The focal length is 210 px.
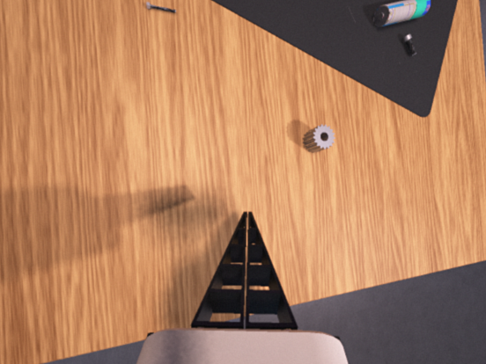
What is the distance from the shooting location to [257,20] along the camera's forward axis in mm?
228

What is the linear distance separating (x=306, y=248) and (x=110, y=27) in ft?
0.93

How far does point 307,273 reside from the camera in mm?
229

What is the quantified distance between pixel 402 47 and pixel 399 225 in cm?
23.1

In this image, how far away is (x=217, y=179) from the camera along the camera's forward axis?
0.695 feet

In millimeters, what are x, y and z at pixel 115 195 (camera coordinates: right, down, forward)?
(-111, 13, 192)

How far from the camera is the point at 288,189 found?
228 mm

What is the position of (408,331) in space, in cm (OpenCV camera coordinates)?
(80.7, 73.0, 98.5)

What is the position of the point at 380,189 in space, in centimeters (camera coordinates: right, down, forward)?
(17.1, 1.0, 25.5)

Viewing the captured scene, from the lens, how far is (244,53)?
8.83 inches

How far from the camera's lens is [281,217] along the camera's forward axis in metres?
0.23

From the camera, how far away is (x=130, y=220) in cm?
19.4

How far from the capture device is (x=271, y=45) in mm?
232

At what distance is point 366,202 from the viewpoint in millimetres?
250

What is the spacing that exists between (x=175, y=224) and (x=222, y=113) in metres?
0.12

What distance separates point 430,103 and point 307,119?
0.617 feet
